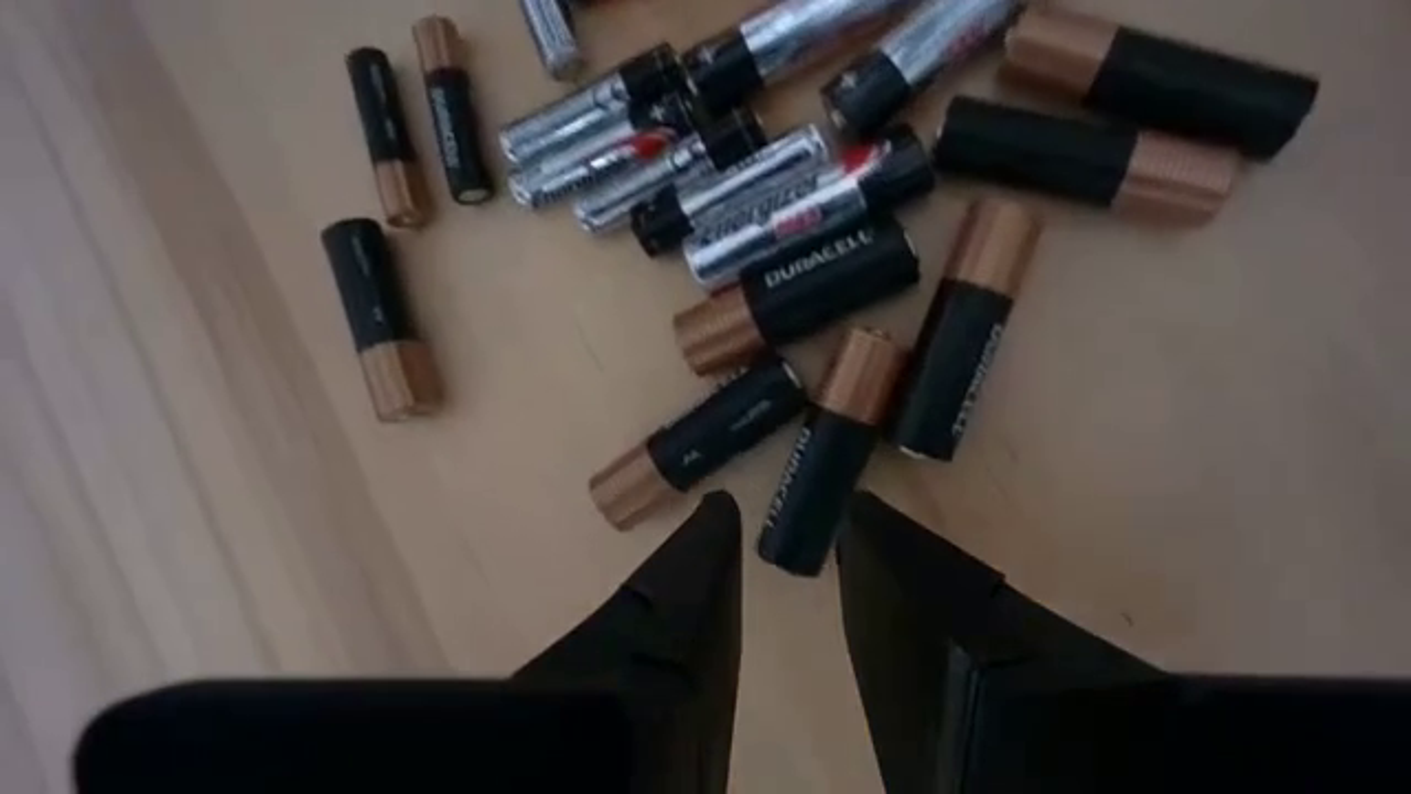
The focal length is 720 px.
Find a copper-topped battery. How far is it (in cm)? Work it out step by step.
Location: (369, 67)
Opposite edges: (366, 47), (411, 226)
Apparent span = sqrt((411 - 366)^2 + (226 - 47)^2) = 185 px
Actual span ≈ 4.5 cm
Depth = focal length * actual span / apparent span = 720 * 4.5 / 185 = 17.5 cm
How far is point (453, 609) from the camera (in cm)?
17.0
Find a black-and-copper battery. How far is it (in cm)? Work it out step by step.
Location: (400, 373)
Opposite edges: (353, 220), (414, 415)
Apparent span = sqrt((414 - 353)^2 + (415 - 220)^2) = 204 px
Actual span ≈ 4.9 cm
Depth = focal length * actual span / apparent span = 720 * 4.9 / 204 = 17.3 cm
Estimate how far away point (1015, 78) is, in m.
0.134
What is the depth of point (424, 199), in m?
0.171
